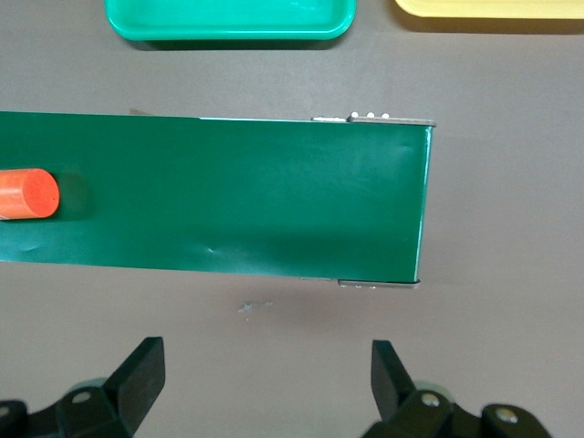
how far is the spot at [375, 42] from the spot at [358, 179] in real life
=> 15.9 centimeters
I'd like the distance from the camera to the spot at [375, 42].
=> 37.3 centimeters
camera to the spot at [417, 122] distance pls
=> 31.9 centimeters
